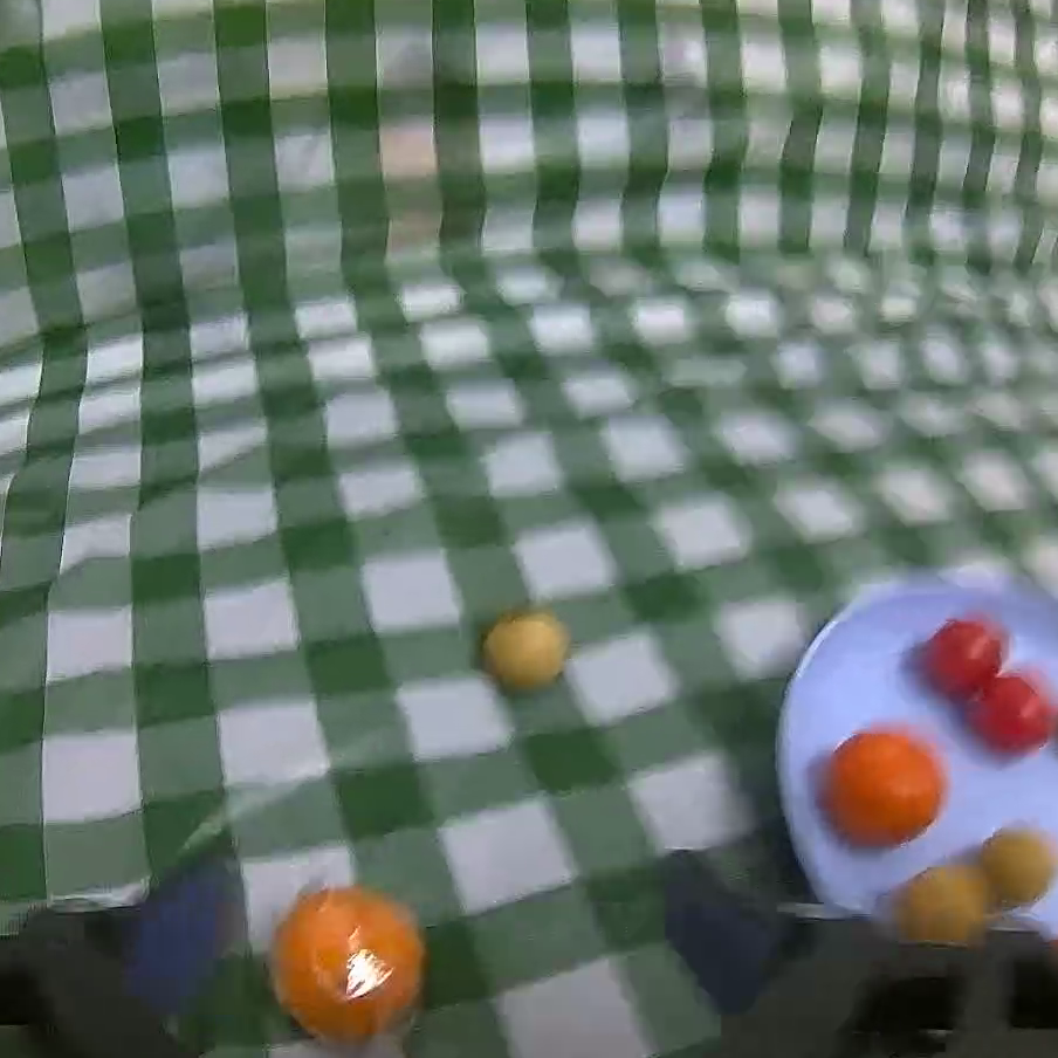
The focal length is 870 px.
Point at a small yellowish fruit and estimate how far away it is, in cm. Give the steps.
Location: (524, 647)
Opposite edges: (480, 650), (569, 650)
Span in pixels = 569 − 480 = 89 px
True span ≈ 3.1 cm
Depth = focal length × true span / span in pixels = 870 × 3.1 / 89 = 30.3 cm
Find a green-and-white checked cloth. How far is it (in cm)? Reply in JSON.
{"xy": [478, 434], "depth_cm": 39.5}
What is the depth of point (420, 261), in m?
0.497
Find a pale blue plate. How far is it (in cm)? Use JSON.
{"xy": [851, 670], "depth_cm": 28.7}
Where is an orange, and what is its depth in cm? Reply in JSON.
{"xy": [348, 961], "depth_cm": 20.0}
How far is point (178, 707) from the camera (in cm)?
28.5
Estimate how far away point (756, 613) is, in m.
0.322
